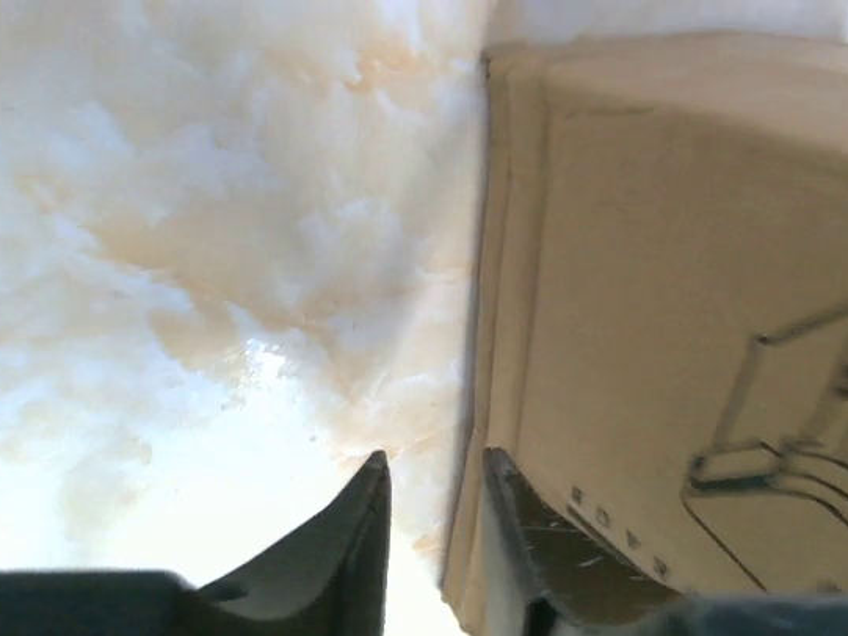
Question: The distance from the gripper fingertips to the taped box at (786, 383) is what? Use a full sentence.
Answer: The gap from the gripper tips to the taped box at (786, 383) is around 7.2 cm.

